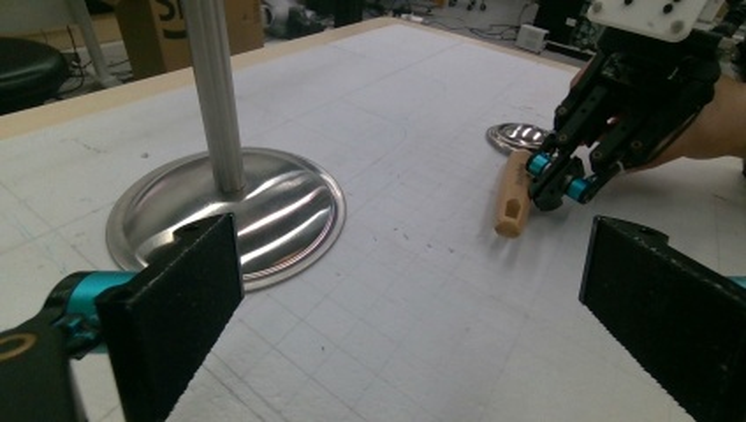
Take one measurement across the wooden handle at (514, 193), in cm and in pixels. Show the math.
Real span: about 1.9 cm
Edges: (499, 192), (527, 194)
Apparent span = sqrt((527 - 499)^2 + (194 - 192)^2) = 28 px
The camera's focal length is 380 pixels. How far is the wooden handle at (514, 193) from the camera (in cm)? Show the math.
Distance = focal length * real span / apparent span = 380 * 1.9 / 28 = 25.8 cm
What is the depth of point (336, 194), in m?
0.279
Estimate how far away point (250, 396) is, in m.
0.168
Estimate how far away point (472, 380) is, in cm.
18.4
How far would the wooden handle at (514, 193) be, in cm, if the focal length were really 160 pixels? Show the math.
Distance = focal length * real span / apparent span = 160 * 1.9 / 28 = 10.9 cm
